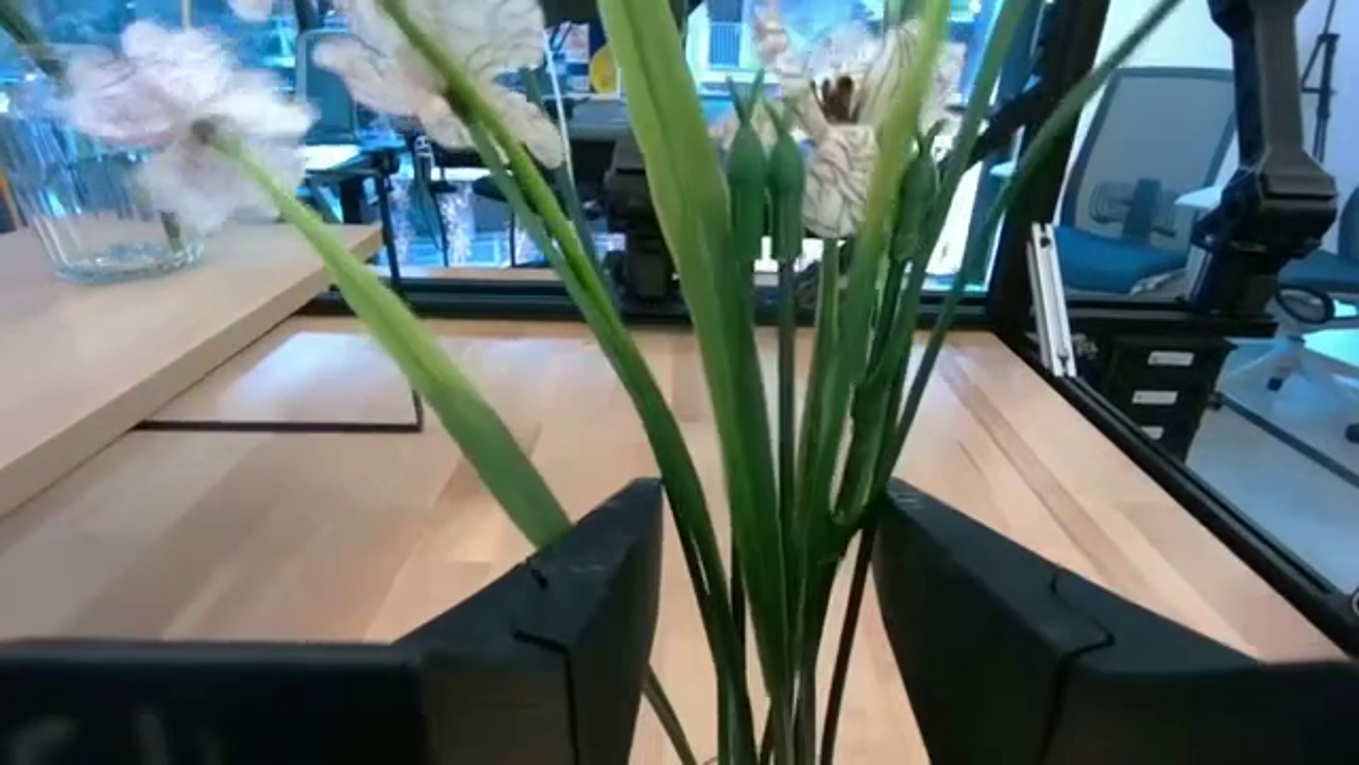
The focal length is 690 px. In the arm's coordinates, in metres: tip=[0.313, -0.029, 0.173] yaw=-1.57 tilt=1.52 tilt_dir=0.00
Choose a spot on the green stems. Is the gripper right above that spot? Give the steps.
Green stems: pixel (744, 468)
Going straight down, the gripper lands at: (749, 508)
Gap right in the image ≈ -0.002 m
Gap up in the image ≈ -0.006 m, ignoring height (the point only appears above the landing spot because of the viewpoint)
Image right, in the arm's axes = (cos(yaw), sin(yaw)) = (cos(-1.57), sin(-1.57)) = (0.001, -1.000)
Image up, in the arm's axes = (-sin(yaw), cos(yaw)) = (1.000, 0.001)
Move = gap right × image right + gap up × image up = -0.002 × (0.001, -1.000) + (-0.006) × (1.000, 0.001) = (-0.006, 0.002) m
Goal = tip + move = (0.313, -0.029) + (-0.006, 0.002) = (0.307, -0.027) m
Distance to move = √((-0.006)² + 0.002²) = 0.006 m
Lined up (within 0.02 m)? 0.006 < 0.02, so yes
